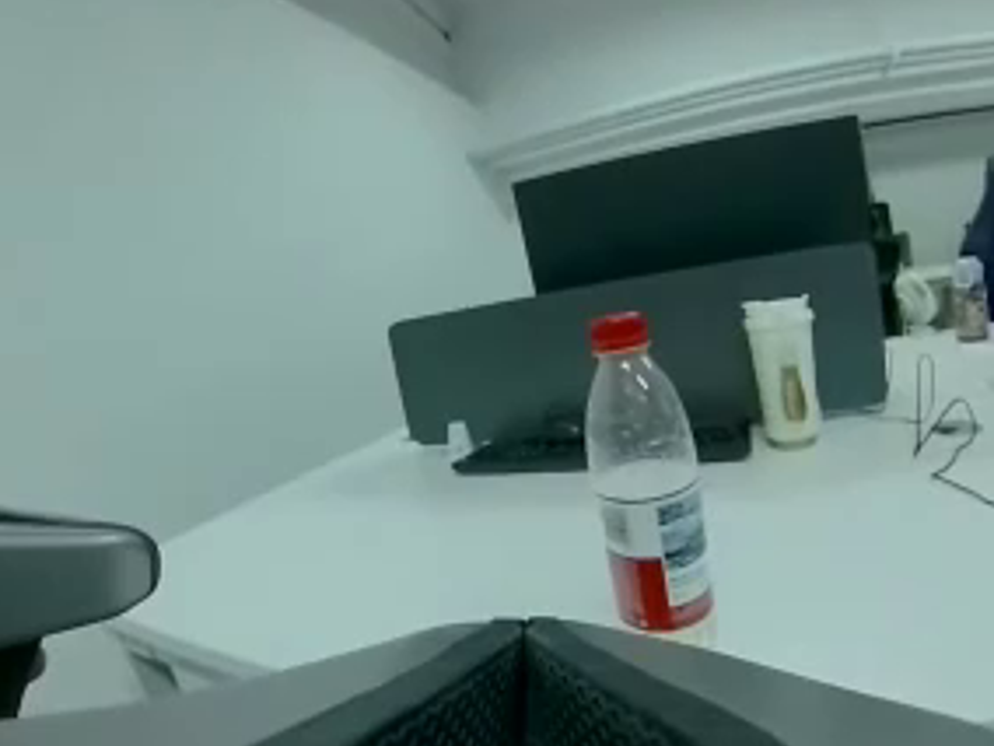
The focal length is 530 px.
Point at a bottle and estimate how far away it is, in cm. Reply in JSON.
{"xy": [649, 485], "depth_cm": 29.2}
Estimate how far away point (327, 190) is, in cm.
207.6
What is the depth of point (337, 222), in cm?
211.0
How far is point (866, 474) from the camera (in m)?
0.54
